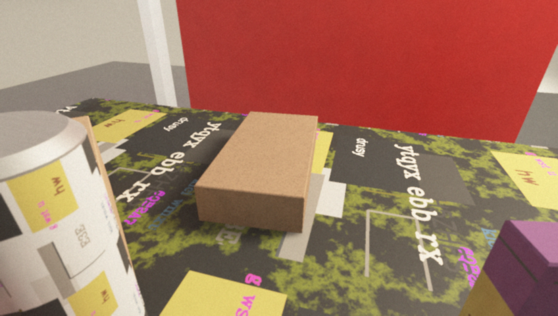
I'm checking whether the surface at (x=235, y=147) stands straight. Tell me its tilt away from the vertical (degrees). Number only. 90
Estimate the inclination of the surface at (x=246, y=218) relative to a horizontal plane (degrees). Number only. 90
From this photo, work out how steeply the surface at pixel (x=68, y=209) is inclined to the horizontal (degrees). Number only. 90
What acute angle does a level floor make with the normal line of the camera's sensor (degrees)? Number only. 29
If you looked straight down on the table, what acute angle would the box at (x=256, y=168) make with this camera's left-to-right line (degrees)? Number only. 80
